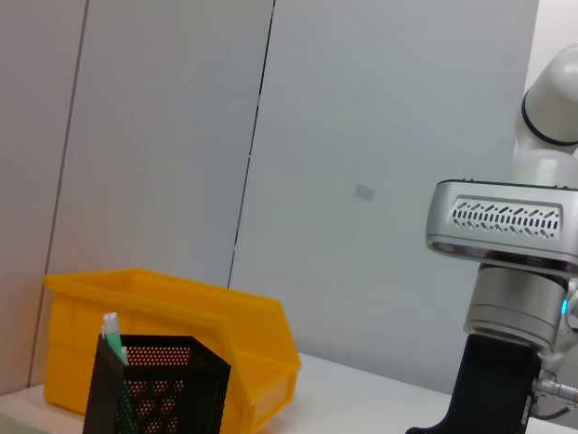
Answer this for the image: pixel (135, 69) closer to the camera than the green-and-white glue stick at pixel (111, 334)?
no
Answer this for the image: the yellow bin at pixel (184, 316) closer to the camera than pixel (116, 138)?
yes
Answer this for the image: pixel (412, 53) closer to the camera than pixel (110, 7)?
no
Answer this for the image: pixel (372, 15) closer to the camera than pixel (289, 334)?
no
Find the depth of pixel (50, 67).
approx. 530 millimetres
